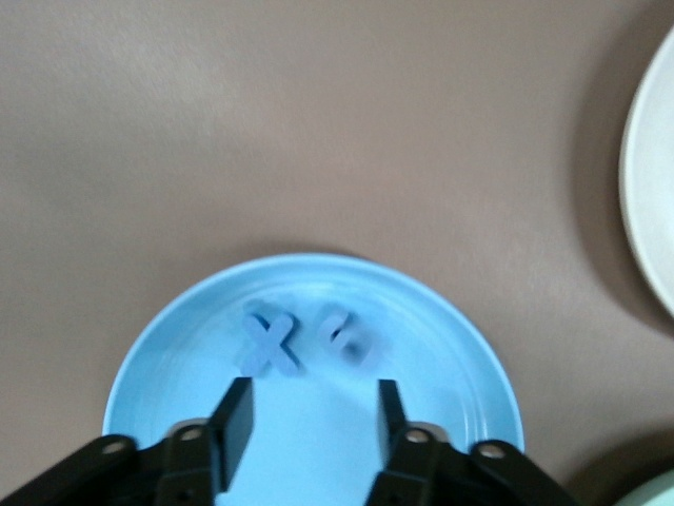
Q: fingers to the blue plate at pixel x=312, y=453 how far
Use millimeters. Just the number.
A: 59
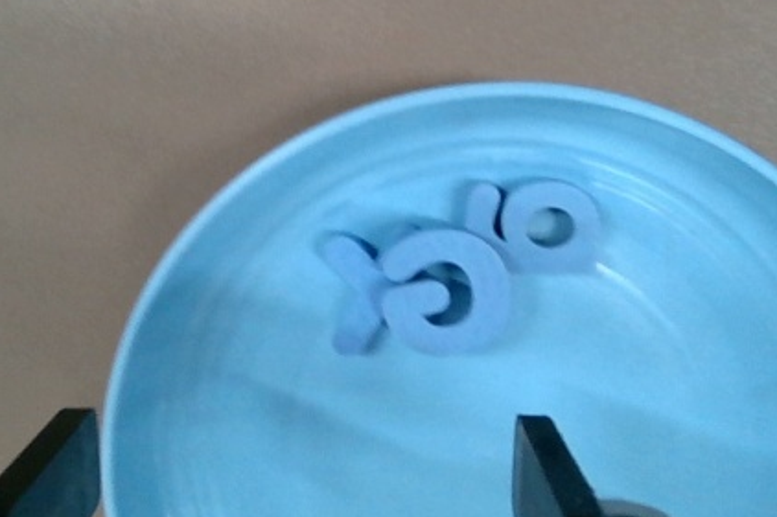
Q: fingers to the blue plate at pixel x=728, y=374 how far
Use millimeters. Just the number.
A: 105
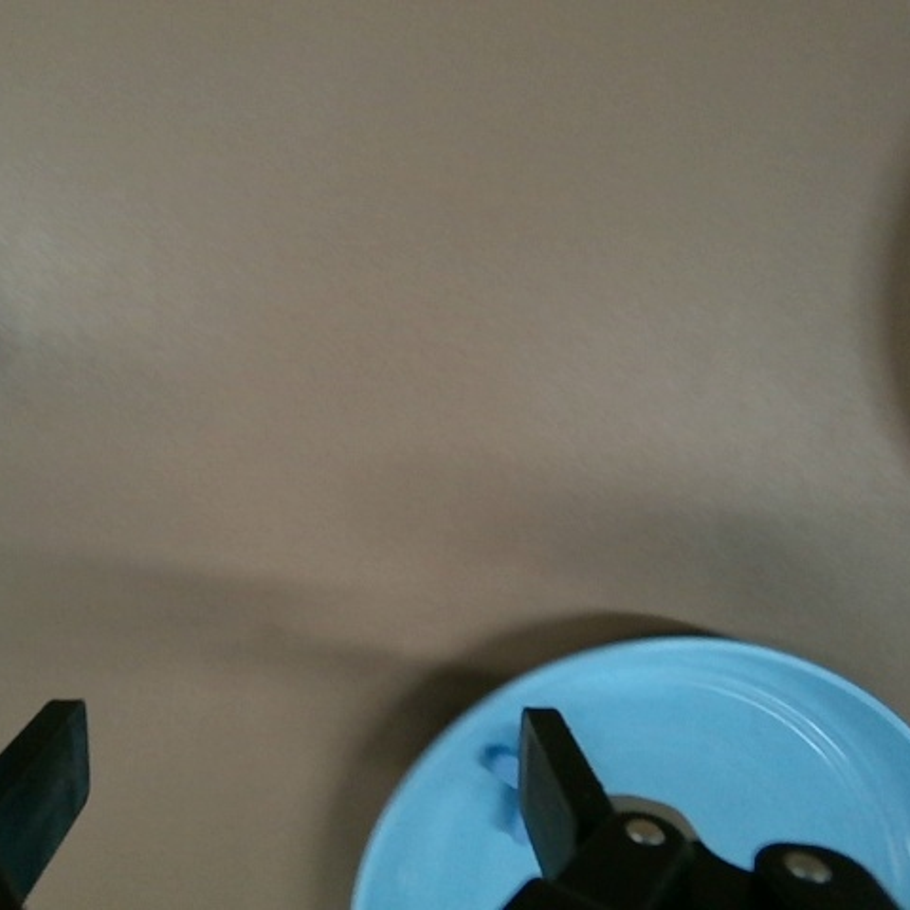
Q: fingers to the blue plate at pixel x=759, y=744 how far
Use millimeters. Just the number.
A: 161
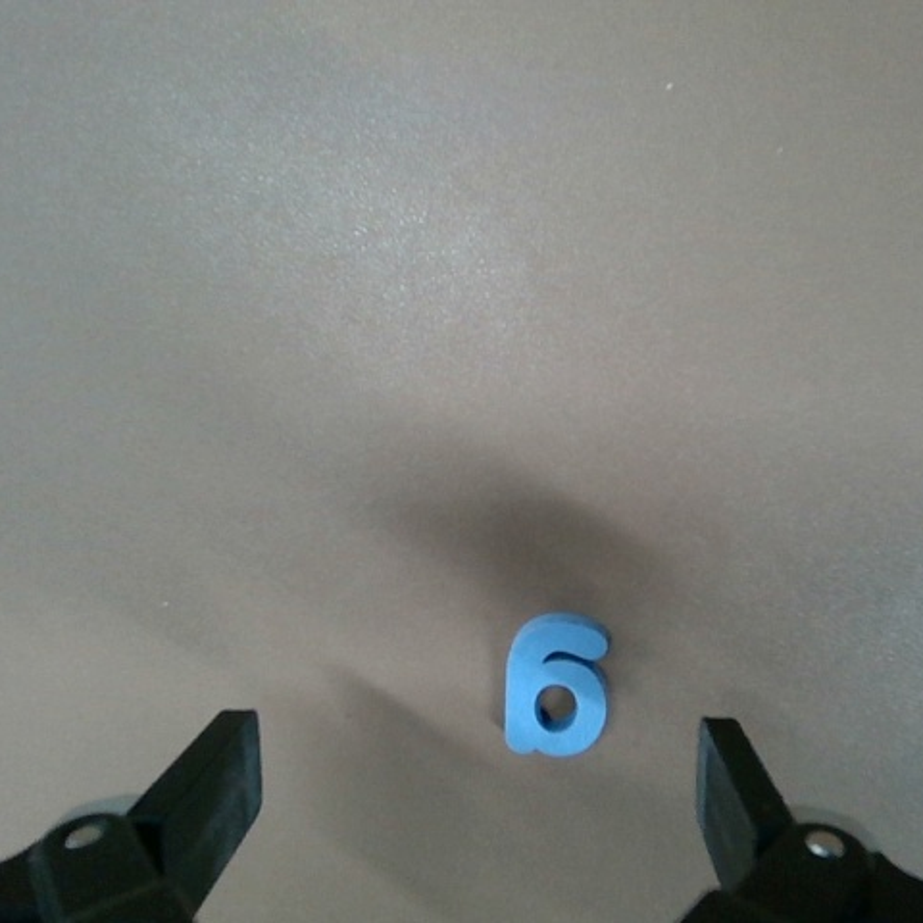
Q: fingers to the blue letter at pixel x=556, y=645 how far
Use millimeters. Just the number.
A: 29
